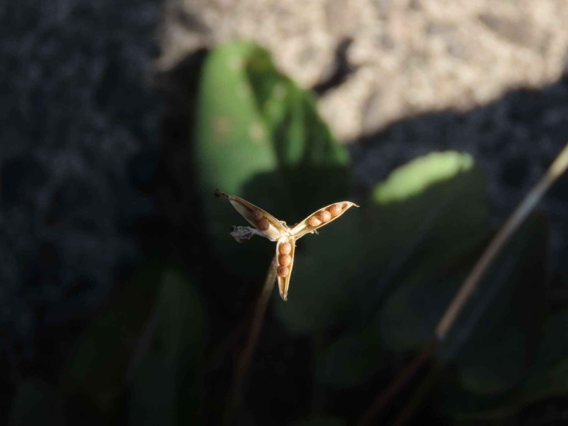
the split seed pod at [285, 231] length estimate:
0.016 m
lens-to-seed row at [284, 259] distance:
0.095 m
